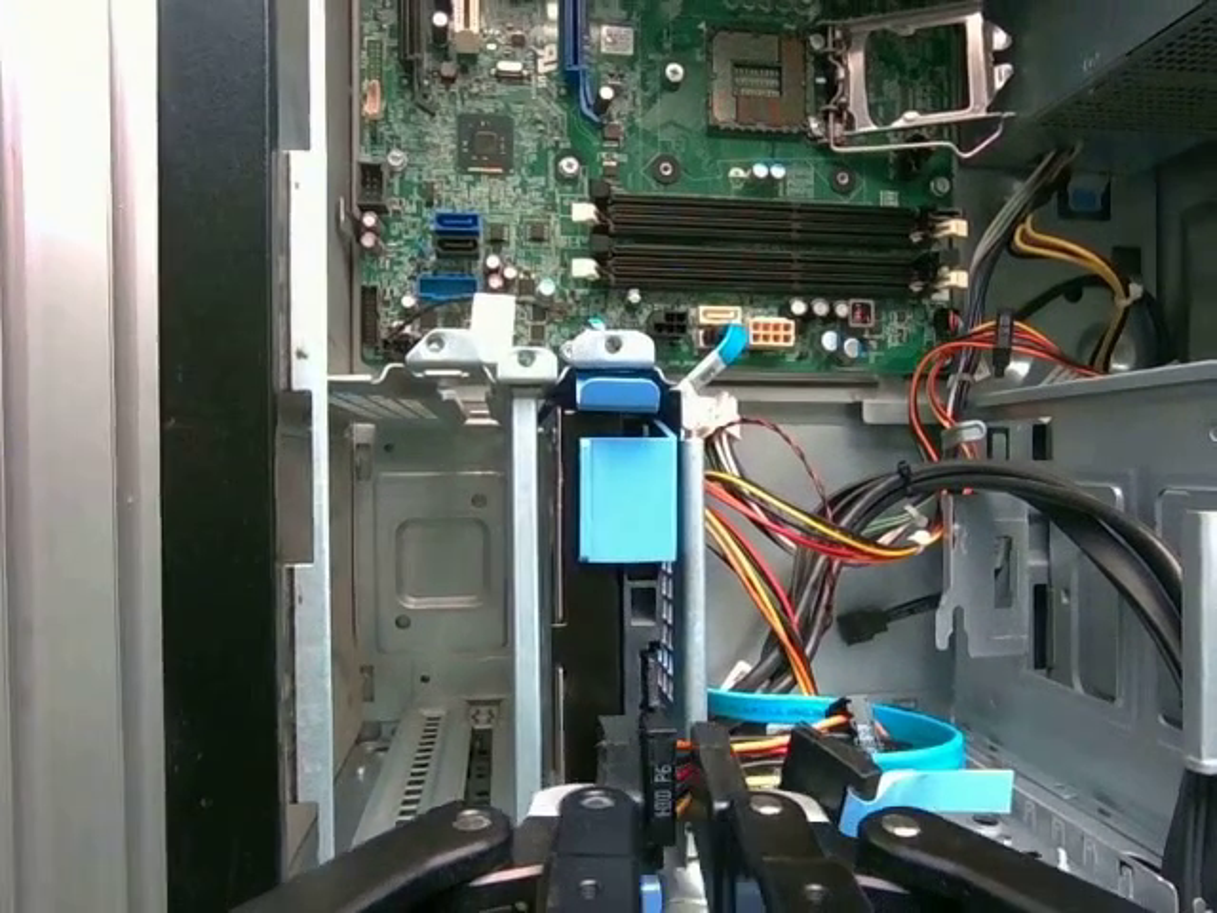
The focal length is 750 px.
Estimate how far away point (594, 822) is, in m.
0.106
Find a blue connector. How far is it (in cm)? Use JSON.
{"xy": [449, 223], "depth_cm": 28.4}
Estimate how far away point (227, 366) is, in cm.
13.0
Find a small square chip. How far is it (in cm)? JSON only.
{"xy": [483, 134], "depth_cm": 28.9}
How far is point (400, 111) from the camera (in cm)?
28.5
